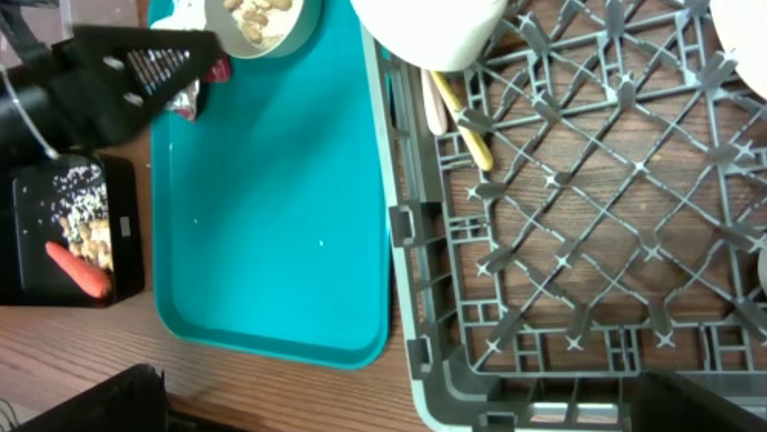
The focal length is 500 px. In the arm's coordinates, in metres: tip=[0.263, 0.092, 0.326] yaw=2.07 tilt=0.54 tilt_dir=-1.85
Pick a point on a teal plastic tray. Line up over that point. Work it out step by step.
Teal plastic tray: at (271, 235)
Where the gripper would land: (562, 232)
Gap right in the image ≈ -0.290 m
Gap up in the image ≈ -0.018 m
Image right, in the arm's axes = (cos(yaw), sin(yaw)) = (cos(2.07), sin(2.07)) = (-0.479, 0.878)
Image up, in the arm's axes = (-sin(yaw), cos(yaw)) = (-0.878, -0.479)
Move = gap right × image right + gap up × image up = -0.290 × (-0.479, 0.878) + (-0.018) × (-0.878, -0.479) = (0.155, -0.246) m
Target = tip + move = (0.263, 0.092) + (0.155, -0.246) = (0.418, -0.154) m
Length of the move = √(0.155² + (-0.246)²) = 0.291 m
Already lined up (within 0.02 m)? 0.291 ≥ 0.02, so no
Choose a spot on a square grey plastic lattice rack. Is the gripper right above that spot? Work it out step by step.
Square grey plastic lattice rack: at (575, 255)
Where the gripper would land: (562, 232)
Gap right in the image ≈ 0.011 m
Gap up in the image ≈ -0.017 m
Image right, in the arm's axes = (cos(yaw), sin(yaw)) = (cos(2.07), sin(2.07)) = (-0.479, 0.878)
Image up, in the arm's axes = (-sin(yaw), cos(yaw)) = (-0.878, -0.479)
Move = gap right × image right + gap up × image up = 0.011 × (-0.479, 0.878) + (-0.017) × (-0.878, -0.479) = (0.010, 0.018) m
Target = tip + move = (0.263, 0.092) + (0.010, 0.018) = (0.273, 0.110) m
Length of the move = √(0.010² + 0.018²) = 0.021 m
Lined up (within 0.02 m)? 0.021 ≥ 0.02, so no
